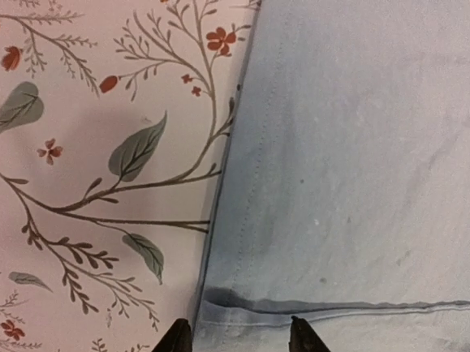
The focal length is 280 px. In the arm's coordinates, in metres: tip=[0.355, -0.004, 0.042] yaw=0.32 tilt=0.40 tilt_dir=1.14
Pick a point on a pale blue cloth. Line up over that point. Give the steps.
Pale blue cloth: pixel (359, 216)
Where the gripper would land: (220, 288)
Offset right in the image ~ 0.077 m
Offset up in the image ~ 0.029 m
Image right, in the arm's axes = (cos(yaw), sin(yaw)) = (cos(0.32), sin(0.32)) = (0.949, 0.315)
Image up, in the arm's axes = (-sin(yaw), cos(yaw)) = (-0.315, 0.949)
Move = offset right * image right + offset up * image up = 0.077 * (0.949, 0.315) + 0.029 * (-0.315, 0.949) = (0.064, 0.052) m
New position = tip + move = (0.355, -0.004) + (0.064, 0.052) = (0.419, 0.048) m
Length of the move = sqrt(0.064**2 + 0.052**2) = 0.082 m
Already lined up (within 0.02 m)? 0.082 >= 0.02, so no
